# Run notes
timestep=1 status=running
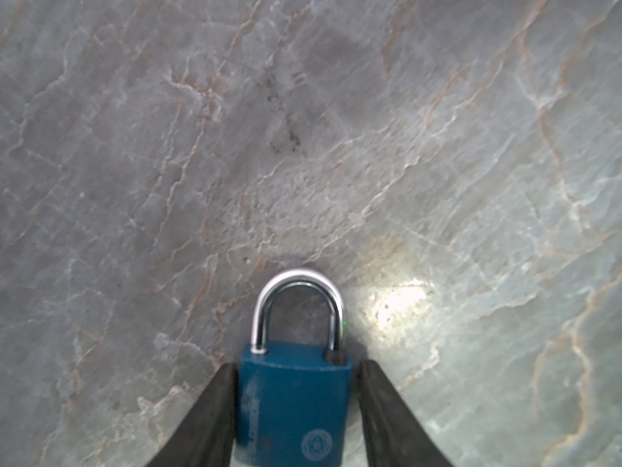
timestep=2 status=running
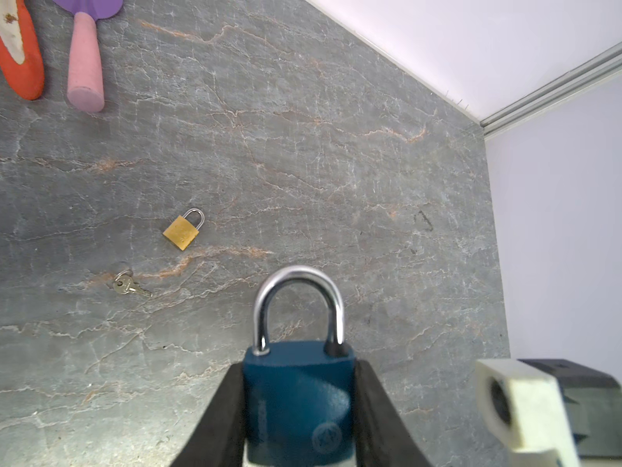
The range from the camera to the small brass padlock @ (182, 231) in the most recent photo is 25.2 cm.
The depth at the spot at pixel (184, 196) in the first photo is 9.1 cm.
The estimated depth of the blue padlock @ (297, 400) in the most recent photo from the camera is 7.9 cm.
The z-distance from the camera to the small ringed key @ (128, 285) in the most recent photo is 22.8 cm.
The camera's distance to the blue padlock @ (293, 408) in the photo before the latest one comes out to 8.3 cm.
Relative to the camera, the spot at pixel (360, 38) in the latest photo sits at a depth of 48.8 cm.
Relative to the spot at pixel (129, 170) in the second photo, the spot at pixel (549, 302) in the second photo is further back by 27.0 cm.
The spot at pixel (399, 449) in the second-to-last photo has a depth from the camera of 6.3 cm.
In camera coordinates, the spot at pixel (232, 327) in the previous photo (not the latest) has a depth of 9.6 cm.
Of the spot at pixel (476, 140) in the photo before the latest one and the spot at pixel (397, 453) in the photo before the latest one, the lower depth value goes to the spot at pixel (397, 453) in the photo before the latest one.
